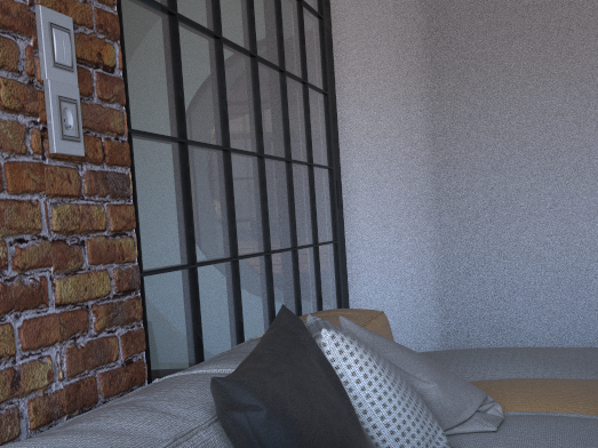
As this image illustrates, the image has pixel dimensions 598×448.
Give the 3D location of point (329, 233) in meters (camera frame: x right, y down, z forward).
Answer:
(0.16, 0.05, 5.11)

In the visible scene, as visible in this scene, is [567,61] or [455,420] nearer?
[455,420]

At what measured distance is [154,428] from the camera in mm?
1511

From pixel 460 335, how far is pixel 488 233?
2.12 feet

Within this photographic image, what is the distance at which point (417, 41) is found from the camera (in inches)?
241

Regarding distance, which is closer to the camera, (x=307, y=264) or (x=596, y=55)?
(x=307, y=264)

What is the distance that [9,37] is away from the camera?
5.83 feet

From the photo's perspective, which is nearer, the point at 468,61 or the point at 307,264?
the point at 307,264

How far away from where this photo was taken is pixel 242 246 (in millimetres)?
3660

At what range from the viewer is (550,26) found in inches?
234

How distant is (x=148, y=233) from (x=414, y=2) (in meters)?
3.74

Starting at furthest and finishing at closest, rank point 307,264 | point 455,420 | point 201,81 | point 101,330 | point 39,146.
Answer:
point 307,264 > point 201,81 > point 455,420 > point 101,330 > point 39,146

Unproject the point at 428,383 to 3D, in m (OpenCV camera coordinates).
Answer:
(0.28, 0.34, 2.16)

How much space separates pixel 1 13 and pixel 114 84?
1.43 feet

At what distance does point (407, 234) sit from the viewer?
20.2ft

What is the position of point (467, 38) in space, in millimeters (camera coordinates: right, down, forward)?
(1000, -1103, 6062)

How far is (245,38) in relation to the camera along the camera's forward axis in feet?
12.7

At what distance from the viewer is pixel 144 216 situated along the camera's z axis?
9.20 feet

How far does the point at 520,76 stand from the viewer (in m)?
5.99

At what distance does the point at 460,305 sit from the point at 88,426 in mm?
4780

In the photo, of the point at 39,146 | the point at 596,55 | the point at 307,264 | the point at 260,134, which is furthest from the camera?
the point at 596,55

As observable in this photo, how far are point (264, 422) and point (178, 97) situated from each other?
1.74 meters

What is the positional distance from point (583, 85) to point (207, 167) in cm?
329
